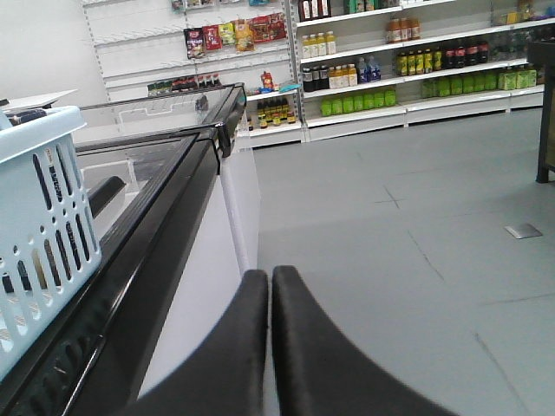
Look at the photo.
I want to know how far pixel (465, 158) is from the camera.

2880 mm from the camera.

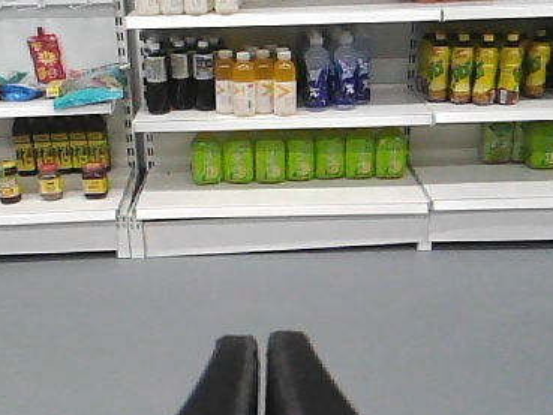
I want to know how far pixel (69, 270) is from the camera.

2181 mm from the camera.

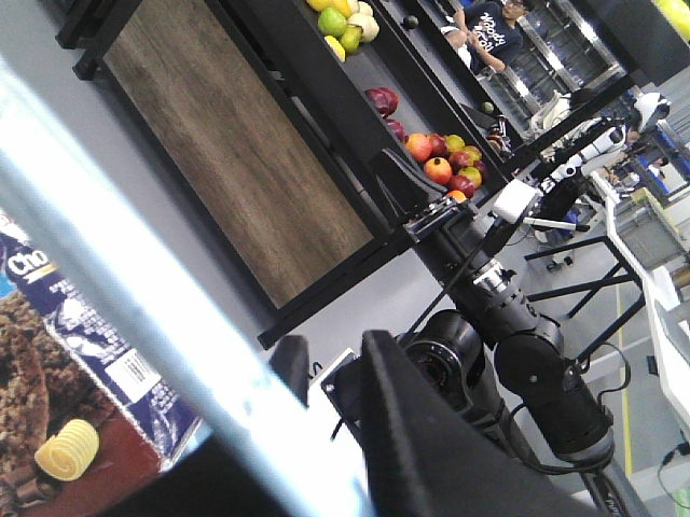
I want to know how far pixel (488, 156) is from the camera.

1736 mm from the camera.

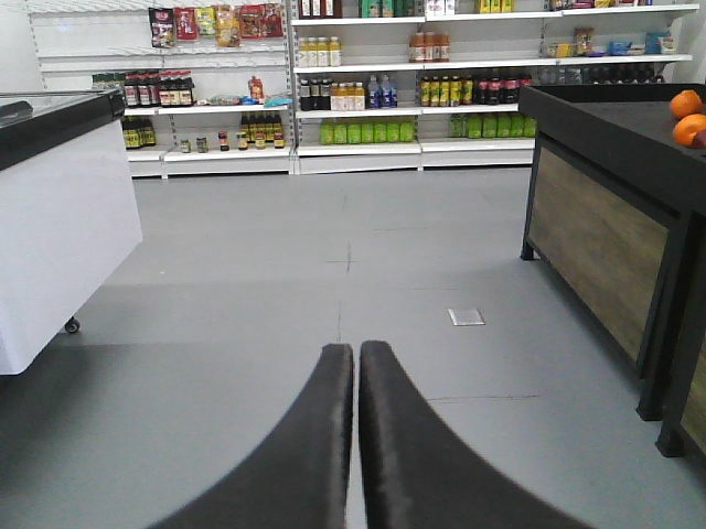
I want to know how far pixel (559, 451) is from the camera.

1354 mm from the camera.

